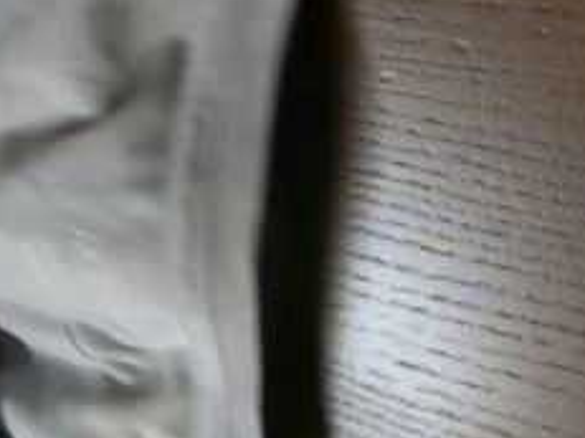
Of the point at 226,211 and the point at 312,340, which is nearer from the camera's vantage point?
the point at 226,211

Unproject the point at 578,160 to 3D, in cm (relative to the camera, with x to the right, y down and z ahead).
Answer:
(5.7, -1.2, 17.2)

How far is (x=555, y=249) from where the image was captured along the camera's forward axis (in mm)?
182

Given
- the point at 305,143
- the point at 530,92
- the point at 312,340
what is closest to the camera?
the point at 530,92

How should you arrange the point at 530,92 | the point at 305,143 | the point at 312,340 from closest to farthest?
the point at 530,92, the point at 305,143, the point at 312,340

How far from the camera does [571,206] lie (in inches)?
6.96

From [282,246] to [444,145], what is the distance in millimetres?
48

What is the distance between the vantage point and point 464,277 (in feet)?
0.628

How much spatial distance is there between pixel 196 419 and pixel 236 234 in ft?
0.170

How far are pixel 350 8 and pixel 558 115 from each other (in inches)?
1.86

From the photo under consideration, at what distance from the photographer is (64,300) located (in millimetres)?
201

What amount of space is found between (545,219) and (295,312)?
6.6cm

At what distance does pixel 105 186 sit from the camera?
0.187 metres

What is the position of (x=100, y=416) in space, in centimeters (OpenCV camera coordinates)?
(-5.1, 5.2, 21.3)

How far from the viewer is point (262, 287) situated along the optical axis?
21.2 centimetres

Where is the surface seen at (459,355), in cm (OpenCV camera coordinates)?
(3.9, 3.2, 20.0)

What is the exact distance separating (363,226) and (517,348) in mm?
44

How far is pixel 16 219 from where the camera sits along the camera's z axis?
0.193m

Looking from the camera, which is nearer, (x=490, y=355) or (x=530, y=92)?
(x=530, y=92)

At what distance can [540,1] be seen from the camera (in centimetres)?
16.2

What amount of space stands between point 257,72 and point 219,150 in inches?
0.77

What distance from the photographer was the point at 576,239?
0.588 feet
